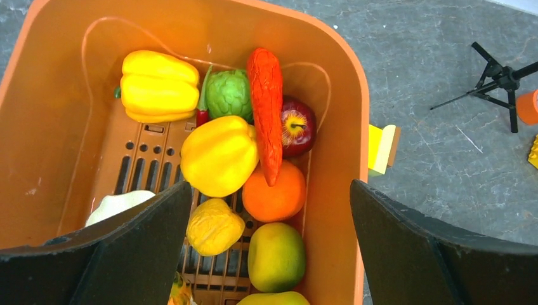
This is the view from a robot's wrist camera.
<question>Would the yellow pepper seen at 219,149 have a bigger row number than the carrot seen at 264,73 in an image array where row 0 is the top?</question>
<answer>Yes</answer>
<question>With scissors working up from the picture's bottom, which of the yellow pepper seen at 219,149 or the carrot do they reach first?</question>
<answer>The yellow pepper</answer>
